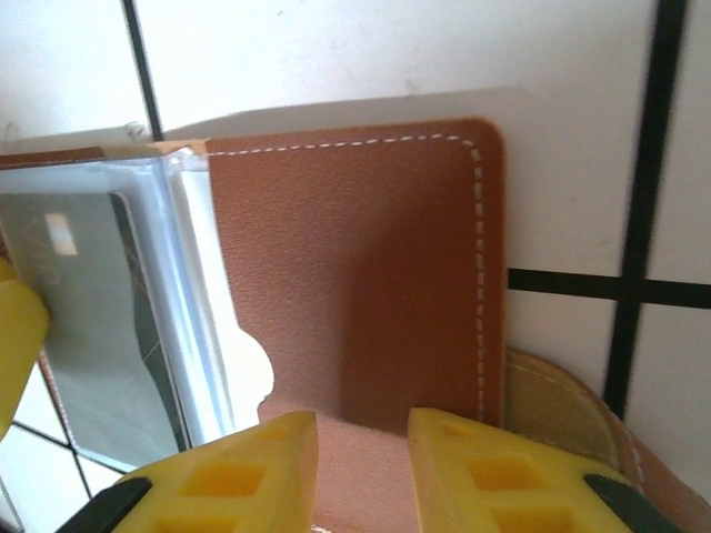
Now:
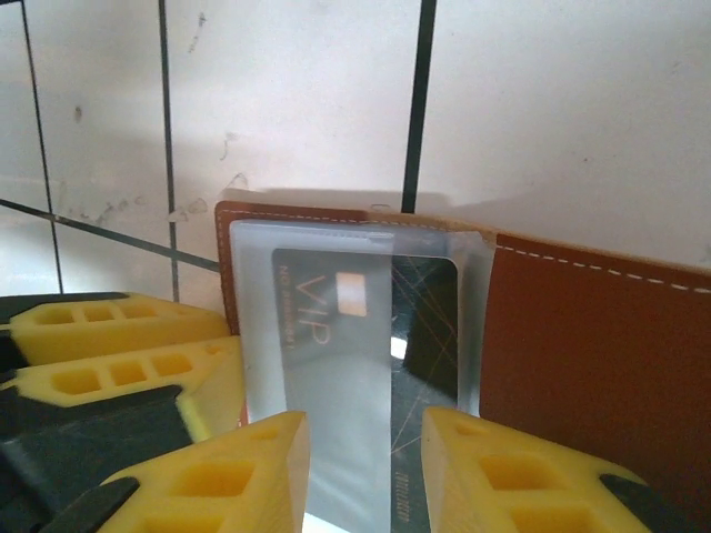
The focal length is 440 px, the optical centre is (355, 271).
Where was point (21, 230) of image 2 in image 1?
out of view
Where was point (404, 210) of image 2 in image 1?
[155, 138]
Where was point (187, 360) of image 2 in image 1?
out of view
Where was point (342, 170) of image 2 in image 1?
[94, 109]
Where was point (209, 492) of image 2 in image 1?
on the gripper
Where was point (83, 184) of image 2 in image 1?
out of view
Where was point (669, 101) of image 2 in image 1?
out of view
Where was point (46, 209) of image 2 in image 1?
out of view
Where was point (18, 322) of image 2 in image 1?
out of view
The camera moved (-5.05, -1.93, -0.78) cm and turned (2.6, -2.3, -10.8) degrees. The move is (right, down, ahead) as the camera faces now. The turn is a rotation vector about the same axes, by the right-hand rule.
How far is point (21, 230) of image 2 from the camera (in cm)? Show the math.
Same point in image 1: out of view, so can't triangulate
Depth by eye ≈ 24.6 cm
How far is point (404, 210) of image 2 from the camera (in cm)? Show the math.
Same point in image 1: (155, 138)
Lens distortion: small
Without the rotation = (155, 138) rotated by (-2.6, 2.3, 10.8) degrees = (204, 129)
Shift in x = 204 - 404 = -200 px
Pixels from centre = 204 - 355 = -151 px
Depth = (focal length × move right - pixels from centre × move ahead) / shift = (440 × (-5.05) - (-151) × (-0.78)) / (-200) = (-2222 - 117.78) / (-200) = -2339.78 / (-200) = 11.7 cm
